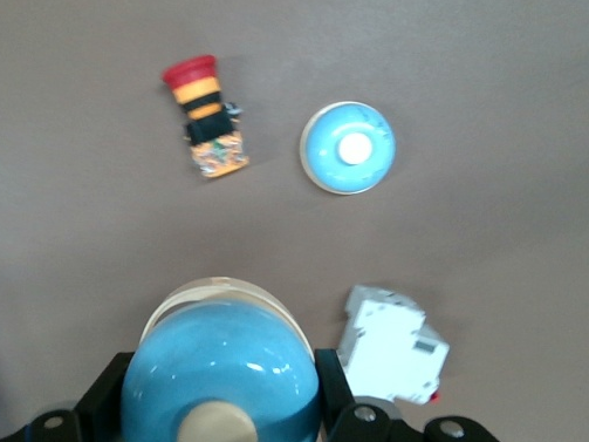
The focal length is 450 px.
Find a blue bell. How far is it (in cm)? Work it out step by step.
Location: (220, 387)
Edge pixels: (124, 379), (317, 379)
Apparent size = 317 - 124 = 193 px
Actual size ≈ 5.5 cm
Distance from the camera = focal length * actual size / apparent size = 450 * 5.5 / 193 = 12.8 cm
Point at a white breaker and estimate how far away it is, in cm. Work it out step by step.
Location: (391, 348)
Edge pixels: (341, 336), (447, 356)
Apparent size = sqrt((447 - 341)^2 + (356 - 336)^2) = 108 px
Actual size ≈ 7.2 cm
Distance from the camera = focal length * actual size / apparent size = 450 * 7.2 / 108 = 30.0 cm
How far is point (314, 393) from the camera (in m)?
0.128
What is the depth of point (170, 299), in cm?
15.1
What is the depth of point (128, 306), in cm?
34.4
